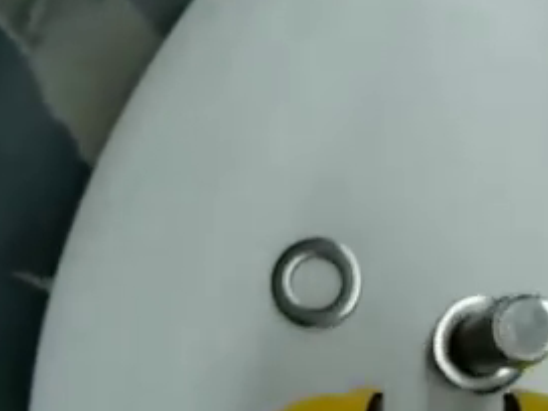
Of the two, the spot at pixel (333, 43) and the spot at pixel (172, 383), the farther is the spot at pixel (333, 43).
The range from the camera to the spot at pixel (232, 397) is 6 inches.
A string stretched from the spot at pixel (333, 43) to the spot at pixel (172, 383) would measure 7 inches.
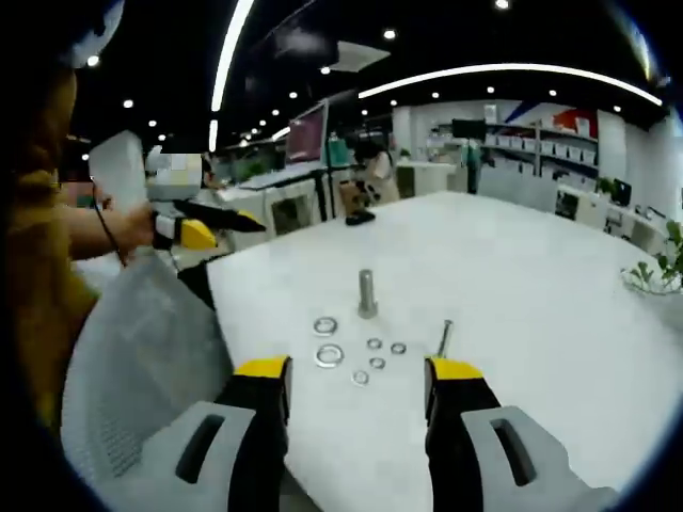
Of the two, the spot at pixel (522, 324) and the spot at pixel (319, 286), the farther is the spot at pixel (319, 286).
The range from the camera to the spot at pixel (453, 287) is 11 inches.
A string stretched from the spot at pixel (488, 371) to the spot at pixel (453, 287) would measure 6 inches.
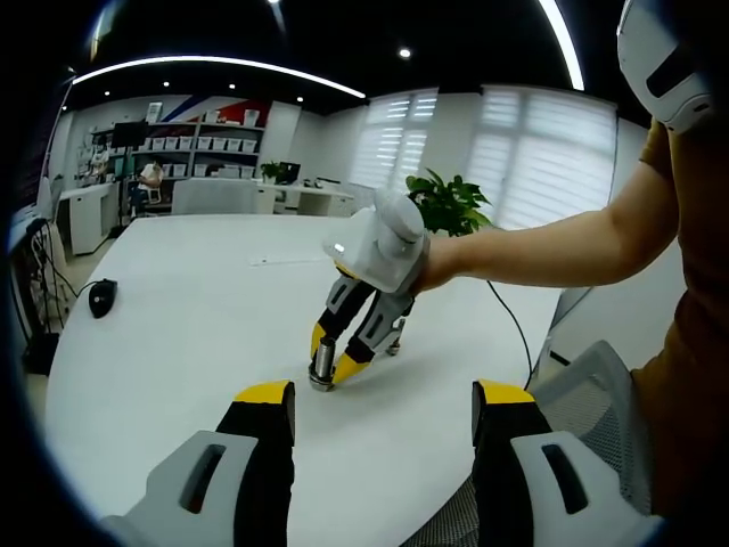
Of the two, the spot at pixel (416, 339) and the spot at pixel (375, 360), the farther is the spot at pixel (416, 339).
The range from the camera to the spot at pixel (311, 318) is 15 inches.
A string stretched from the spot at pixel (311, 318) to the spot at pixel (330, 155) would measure 189 inches.
